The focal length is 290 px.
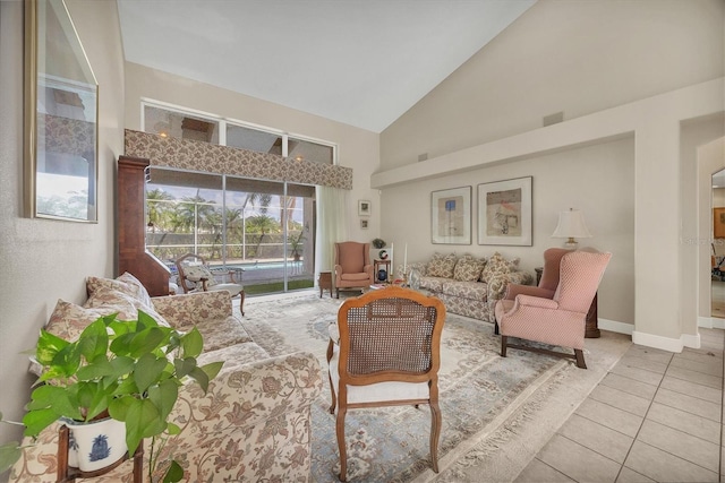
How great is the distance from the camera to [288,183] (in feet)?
18.1

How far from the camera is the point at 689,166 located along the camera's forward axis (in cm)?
308

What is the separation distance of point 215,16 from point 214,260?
134 inches

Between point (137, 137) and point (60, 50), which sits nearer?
point (60, 50)

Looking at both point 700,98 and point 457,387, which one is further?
point 700,98

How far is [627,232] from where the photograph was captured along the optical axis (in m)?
3.43

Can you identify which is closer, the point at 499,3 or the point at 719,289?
the point at 499,3

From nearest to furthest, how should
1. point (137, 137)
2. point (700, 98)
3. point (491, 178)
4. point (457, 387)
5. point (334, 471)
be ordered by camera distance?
point (334, 471) → point (457, 387) → point (700, 98) → point (137, 137) → point (491, 178)

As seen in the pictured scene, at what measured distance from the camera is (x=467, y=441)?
1.66 m

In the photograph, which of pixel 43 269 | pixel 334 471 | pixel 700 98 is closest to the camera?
pixel 43 269

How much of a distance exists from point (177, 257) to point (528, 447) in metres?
4.84

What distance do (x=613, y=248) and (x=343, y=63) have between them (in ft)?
14.5

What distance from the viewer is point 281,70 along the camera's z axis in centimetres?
427

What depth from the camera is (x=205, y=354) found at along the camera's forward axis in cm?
180

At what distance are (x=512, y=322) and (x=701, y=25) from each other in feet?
11.5

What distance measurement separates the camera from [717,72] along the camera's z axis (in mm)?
2744

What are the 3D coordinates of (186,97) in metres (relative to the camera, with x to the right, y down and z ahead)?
(-2.62, -2.14, 4.26)

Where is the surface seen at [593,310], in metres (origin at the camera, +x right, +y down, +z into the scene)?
(2.65, 0.79, 3.29)

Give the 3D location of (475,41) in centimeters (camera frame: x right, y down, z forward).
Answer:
(176, -313, 448)

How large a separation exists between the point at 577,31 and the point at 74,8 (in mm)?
4995

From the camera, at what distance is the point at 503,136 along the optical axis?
4.43 metres

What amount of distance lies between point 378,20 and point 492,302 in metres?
3.88

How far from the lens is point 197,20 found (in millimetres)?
3281
